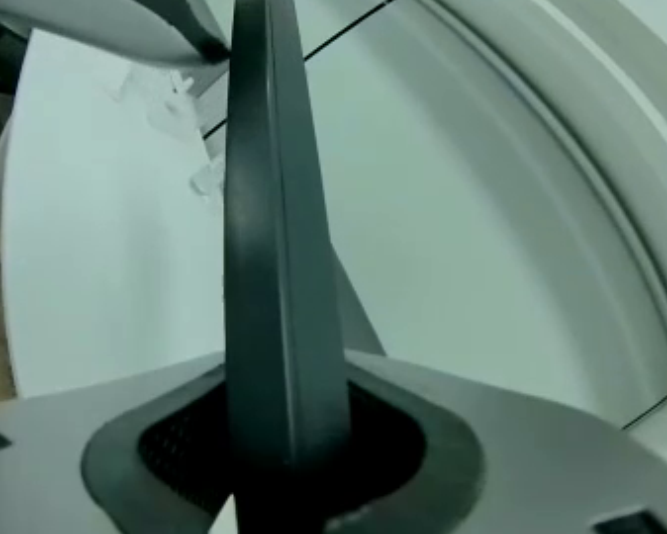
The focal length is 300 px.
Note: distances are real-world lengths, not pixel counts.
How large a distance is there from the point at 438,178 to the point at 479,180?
13.1cm

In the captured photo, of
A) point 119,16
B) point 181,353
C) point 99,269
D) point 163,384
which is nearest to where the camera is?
point 119,16

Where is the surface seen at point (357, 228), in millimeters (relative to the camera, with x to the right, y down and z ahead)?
(82, -129, 1017)

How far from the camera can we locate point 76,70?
47.0 cm

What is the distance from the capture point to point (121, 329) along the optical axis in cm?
42.3

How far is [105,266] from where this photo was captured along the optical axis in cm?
43.4

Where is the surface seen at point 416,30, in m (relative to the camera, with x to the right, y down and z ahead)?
(0.363, -0.899, 0.939)

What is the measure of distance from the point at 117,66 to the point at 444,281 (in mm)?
1167

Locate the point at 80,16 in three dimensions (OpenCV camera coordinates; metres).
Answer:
(-0.050, -0.048, 0.033)

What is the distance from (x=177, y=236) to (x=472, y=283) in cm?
83.2

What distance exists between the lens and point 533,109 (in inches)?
32.40

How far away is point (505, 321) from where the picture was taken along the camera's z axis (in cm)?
86.3

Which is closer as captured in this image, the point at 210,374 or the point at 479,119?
the point at 210,374

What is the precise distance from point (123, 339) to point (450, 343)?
0.853 meters

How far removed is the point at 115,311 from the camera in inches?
16.72

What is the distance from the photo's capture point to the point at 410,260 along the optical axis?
37.76 inches

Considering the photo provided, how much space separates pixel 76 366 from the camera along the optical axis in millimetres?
333

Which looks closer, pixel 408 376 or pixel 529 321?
pixel 408 376

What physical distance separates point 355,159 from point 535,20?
0.749m

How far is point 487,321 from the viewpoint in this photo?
0.881m

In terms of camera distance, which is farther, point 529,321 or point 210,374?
point 529,321

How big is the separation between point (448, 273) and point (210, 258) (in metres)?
0.692

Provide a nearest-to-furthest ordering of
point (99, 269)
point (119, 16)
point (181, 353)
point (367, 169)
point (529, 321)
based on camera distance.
point (119, 16) → point (99, 269) → point (181, 353) → point (529, 321) → point (367, 169)
